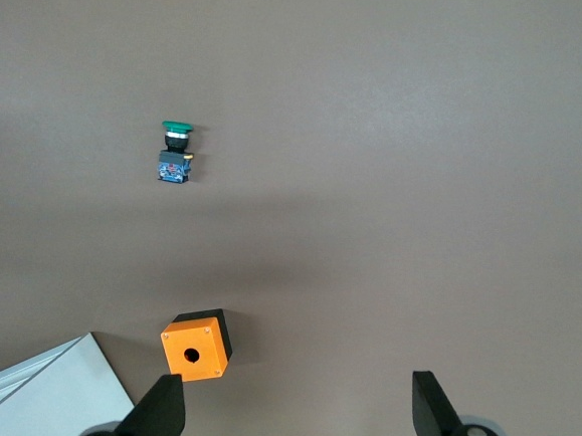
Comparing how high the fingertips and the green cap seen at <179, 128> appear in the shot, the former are lower.
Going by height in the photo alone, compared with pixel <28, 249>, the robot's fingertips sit lower.
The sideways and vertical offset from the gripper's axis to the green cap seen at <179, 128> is 17.2 cm left and 16.1 cm up.
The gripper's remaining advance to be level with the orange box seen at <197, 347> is 35.9 cm.
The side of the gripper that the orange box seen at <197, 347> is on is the left.
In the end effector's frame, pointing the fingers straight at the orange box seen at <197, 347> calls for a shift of 16.0 cm left and 13.3 cm down.
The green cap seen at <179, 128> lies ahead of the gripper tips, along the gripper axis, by 35.9 cm.
